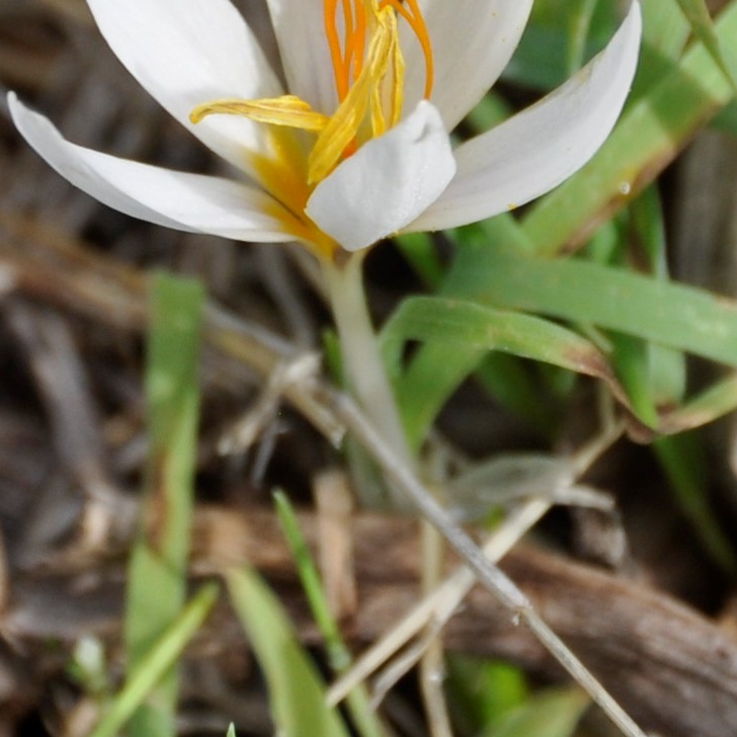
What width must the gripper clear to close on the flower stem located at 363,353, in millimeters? It's about 2 millimeters across.
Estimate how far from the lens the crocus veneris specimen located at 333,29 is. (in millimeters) Close to 118 millimeters.
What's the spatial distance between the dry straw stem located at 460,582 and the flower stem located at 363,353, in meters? Around 0.016 meters.
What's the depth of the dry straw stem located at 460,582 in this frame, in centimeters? It's roughly 12.6 centimeters from the lens.
